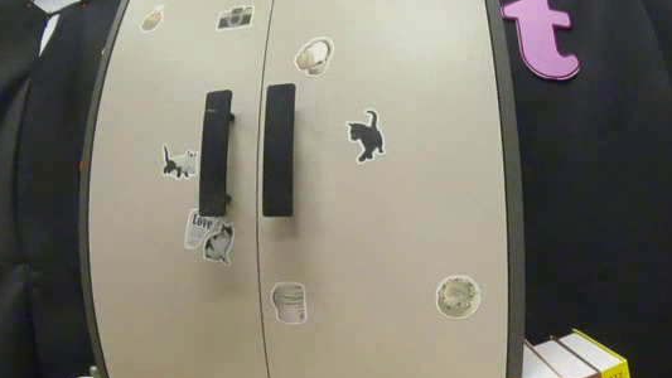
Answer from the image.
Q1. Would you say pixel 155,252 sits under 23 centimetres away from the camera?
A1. No

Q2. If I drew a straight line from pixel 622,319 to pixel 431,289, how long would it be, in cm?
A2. Around 63.3 centimetres

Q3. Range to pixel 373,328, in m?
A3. Around 0.389 metres

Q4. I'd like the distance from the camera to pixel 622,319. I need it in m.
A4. Around 0.672 metres

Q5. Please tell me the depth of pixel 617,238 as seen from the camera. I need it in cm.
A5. Around 71.4 centimetres

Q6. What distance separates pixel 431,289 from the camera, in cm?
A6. Around 38.1 centimetres

